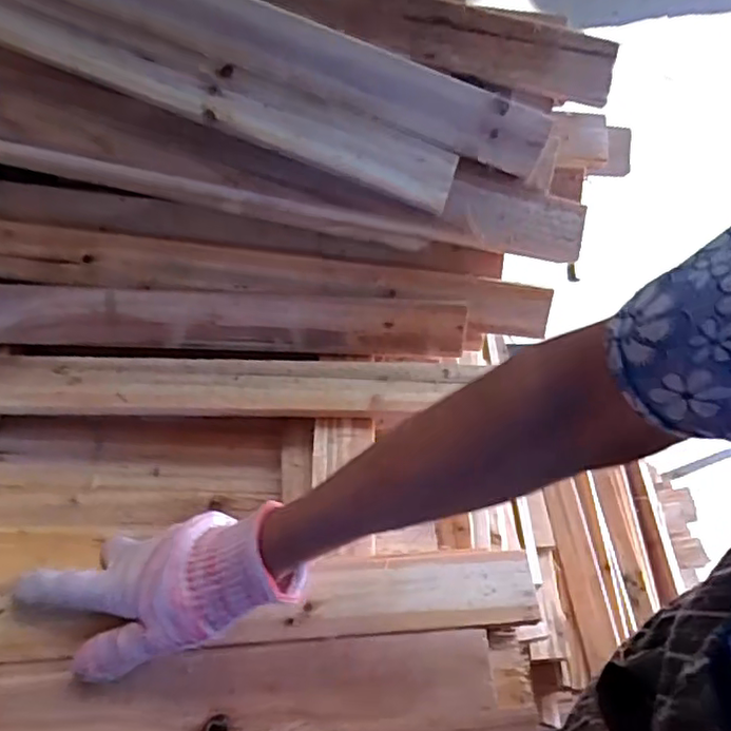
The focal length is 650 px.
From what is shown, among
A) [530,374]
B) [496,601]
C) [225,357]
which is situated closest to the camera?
[530,374]

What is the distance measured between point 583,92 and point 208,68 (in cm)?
31.2

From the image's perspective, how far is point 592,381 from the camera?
13.60 inches

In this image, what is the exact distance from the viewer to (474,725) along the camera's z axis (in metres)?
0.416

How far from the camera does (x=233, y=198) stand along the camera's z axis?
56.8 cm

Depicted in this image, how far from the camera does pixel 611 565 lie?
1001 millimetres

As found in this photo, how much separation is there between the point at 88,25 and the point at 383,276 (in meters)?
0.313

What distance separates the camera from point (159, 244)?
1.930ft

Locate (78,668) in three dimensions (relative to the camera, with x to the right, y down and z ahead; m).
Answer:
(-0.179, 0.189, 0.409)

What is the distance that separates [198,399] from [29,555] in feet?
0.583

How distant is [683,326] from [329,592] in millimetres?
300

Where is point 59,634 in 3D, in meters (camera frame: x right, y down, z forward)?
(-0.200, 0.176, 0.430)

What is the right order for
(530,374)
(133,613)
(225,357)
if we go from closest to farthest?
(530,374) → (133,613) → (225,357)

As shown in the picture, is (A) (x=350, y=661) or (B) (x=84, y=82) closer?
(A) (x=350, y=661)

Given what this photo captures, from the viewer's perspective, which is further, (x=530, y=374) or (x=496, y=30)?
(x=496, y=30)

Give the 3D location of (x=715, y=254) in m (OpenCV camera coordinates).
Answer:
(0.147, -0.047, 0.270)

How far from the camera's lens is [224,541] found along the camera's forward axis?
1.380ft

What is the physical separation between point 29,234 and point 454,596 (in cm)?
47.1

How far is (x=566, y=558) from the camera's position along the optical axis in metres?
0.990

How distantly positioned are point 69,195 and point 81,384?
17.4cm

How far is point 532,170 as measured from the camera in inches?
22.10

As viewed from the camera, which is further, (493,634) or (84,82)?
(84,82)

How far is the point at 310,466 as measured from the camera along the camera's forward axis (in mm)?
558
